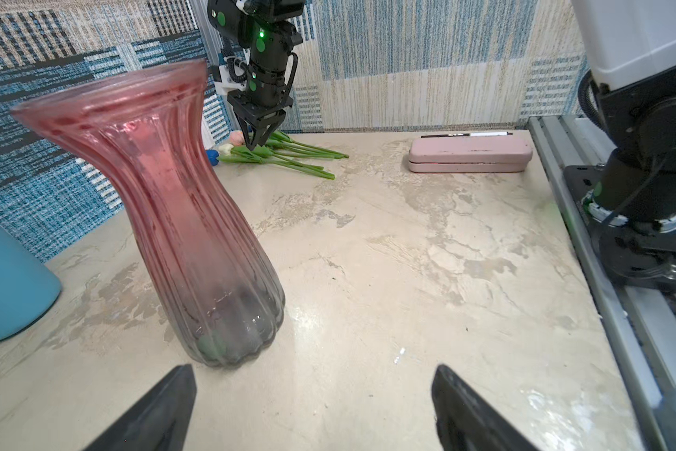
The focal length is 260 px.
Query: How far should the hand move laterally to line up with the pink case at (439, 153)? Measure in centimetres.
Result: Right: 21.1cm.
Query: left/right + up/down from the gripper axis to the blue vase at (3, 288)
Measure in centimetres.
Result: Left: 35.0cm; down: 10.7cm.
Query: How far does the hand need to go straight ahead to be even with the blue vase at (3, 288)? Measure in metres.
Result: 0.186m.
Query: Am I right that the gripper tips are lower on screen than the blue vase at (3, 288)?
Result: Yes.
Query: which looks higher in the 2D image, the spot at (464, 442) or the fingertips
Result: The fingertips.
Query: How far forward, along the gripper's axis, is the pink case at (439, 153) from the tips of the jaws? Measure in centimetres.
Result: 36.2cm.
